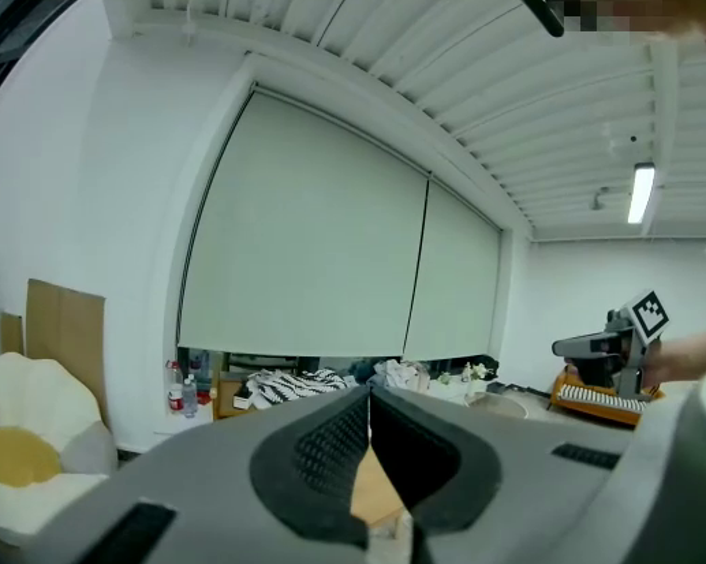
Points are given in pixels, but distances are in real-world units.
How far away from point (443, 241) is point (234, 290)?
6.498 ft

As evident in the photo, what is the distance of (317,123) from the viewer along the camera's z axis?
1406 millimetres

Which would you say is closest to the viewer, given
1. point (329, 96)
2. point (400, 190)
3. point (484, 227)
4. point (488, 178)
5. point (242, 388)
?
point (242, 388)

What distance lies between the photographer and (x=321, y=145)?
143.0 cm

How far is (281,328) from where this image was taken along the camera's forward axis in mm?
1348

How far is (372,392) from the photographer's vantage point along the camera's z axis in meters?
0.102

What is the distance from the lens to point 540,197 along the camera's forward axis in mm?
2133

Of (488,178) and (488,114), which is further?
(488,178)

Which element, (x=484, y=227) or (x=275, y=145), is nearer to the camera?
(x=275, y=145)

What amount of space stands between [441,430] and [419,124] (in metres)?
2.118

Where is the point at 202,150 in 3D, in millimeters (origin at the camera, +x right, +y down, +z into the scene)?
(-832, -716, 902)

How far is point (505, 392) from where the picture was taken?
8.600 ft

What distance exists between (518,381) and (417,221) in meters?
3.399

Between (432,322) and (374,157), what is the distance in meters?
1.695

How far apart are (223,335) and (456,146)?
2.617 meters

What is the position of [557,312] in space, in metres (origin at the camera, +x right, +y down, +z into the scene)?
(3.429, 0.493, 2.518)

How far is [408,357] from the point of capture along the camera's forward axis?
6.208 feet

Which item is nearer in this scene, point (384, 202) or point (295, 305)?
point (295, 305)

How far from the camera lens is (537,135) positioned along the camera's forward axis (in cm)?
128.6

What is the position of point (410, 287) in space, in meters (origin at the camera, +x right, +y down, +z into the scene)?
(0.532, 0.050, 1.868)

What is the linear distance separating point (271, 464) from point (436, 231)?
2242mm

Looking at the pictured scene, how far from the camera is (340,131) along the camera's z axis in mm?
1499

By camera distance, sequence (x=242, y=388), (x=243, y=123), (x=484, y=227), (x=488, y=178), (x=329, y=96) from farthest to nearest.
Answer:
1. (x=484, y=227)
2. (x=488, y=178)
3. (x=329, y=96)
4. (x=243, y=123)
5. (x=242, y=388)
